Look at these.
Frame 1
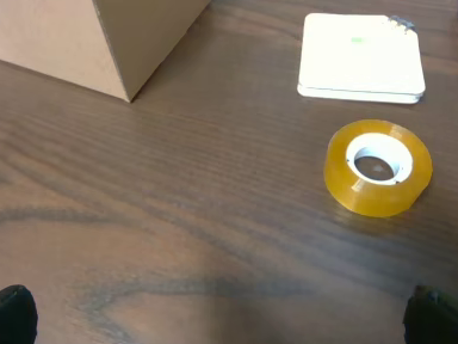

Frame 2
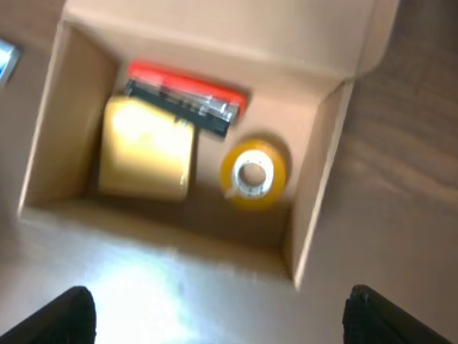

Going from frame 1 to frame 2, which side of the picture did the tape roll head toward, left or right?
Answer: left
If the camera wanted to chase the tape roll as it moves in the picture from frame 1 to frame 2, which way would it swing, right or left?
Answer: left
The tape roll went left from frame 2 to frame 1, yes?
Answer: no
